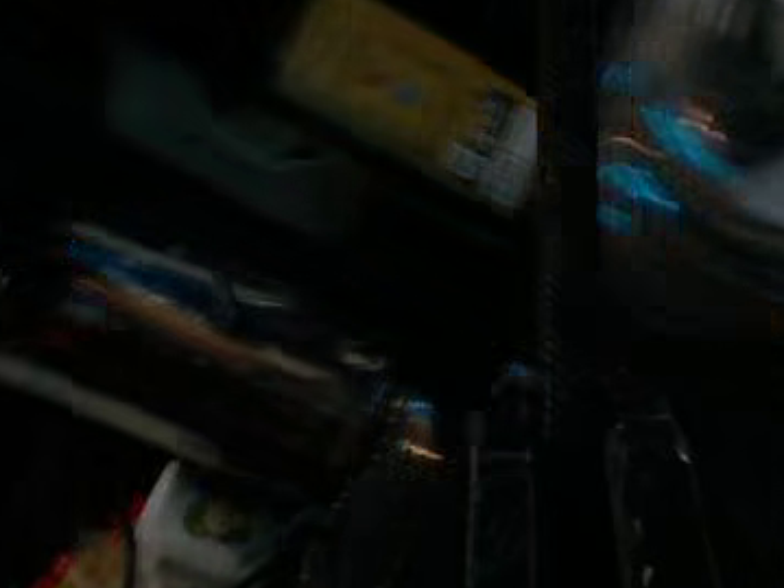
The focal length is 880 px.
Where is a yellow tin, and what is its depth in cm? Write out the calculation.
Location: (418, 88)
Endpoints: (385, 152), (448, 43)
Size in the image = √((448 - 385)² + (152 - 43)²) = 126 px
Actual size ≈ 6.6 cm
Depth = focal length × actual size / size in the image = 880 × 6.6 / 126 = 46.1 cm
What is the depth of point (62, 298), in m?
0.327
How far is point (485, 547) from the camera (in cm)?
7.5
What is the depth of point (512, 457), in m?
0.084
